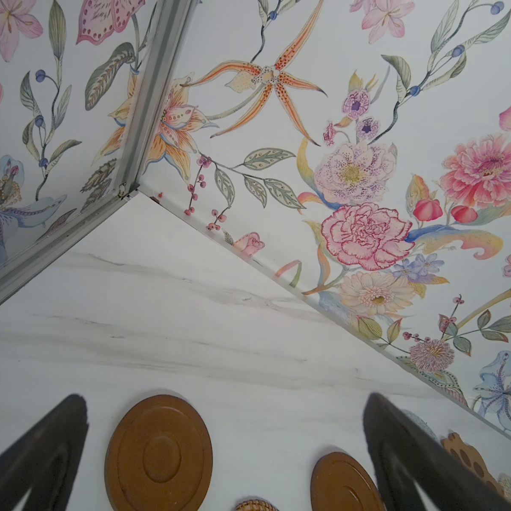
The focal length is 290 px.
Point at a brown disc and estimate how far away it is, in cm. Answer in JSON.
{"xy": [159, 449], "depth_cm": 29.3}
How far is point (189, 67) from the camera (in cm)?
46.9
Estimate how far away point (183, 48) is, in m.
0.456
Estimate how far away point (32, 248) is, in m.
0.433
